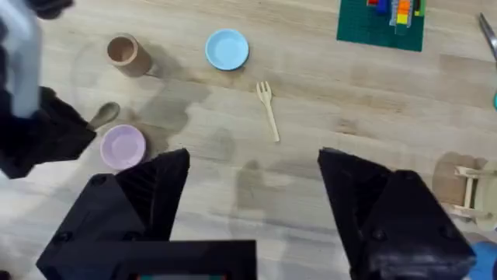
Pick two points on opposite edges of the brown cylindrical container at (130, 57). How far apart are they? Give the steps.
True size ≈ 5.4 cm
Edges: (117, 68), (140, 44)
Size in the image = sqrt((140 - 117)^2 + (68 - 44)^2) = 33 px
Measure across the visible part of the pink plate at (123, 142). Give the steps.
True size ≈ 8.1 cm
Edges: (101, 154), (145, 139)
Size in the image = sqrt((145 - 101)^2 + (154 - 139)^2) = 46 px
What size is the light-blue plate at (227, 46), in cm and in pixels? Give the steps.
True size ≈ 8.0 cm
Edges: (205, 49), (248, 49)
Size in the image = 248 - 205 = 43 px
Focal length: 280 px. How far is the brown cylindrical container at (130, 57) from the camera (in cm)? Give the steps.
Depth = focal length * true size / size in the image = 280 * 5.4 / 33 = 45.8 cm
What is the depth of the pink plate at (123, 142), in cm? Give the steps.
Depth = focal length * true size / size in the image = 280 * 8.1 / 46 = 49.3 cm
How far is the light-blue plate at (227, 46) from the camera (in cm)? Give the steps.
Depth = focal length * true size / size in the image = 280 * 8.0 / 43 = 52.1 cm
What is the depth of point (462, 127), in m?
0.516
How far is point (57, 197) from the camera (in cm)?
49.5
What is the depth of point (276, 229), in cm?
49.0
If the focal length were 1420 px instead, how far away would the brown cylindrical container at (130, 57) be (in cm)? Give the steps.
Depth = focal length * true size / size in the image = 1420 * 5.4 / 33 = 232.4 cm
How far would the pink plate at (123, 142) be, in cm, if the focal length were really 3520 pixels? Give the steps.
Depth = focal length * true size / size in the image = 3520 * 8.1 / 46 = 619.8 cm
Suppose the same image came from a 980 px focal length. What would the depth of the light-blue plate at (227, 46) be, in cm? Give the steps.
Depth = focal length * true size / size in the image = 980 * 8.0 / 43 = 182.3 cm
